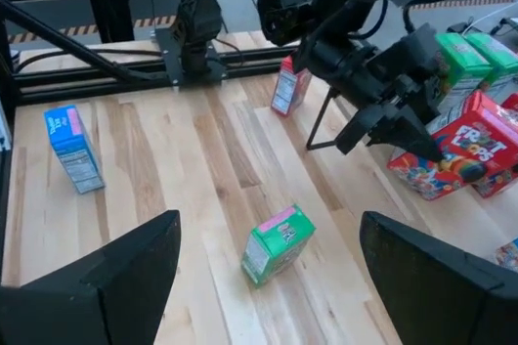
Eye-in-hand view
Query: To set a cup down as far from the blue box @ (68, 139) as possible, which side of the image should it go on, left or right?
Result: Right.
Query: Suppose the right side of the image were blacked out. Would the red box @ (484, 140) be hidden?
Result: Yes.
Query: Of two statements, 'the blue box @ (68, 139) is left of the centre' and 'the blue box @ (68, 139) is right of the centre', which is true, the second or the first?
Result: The first.
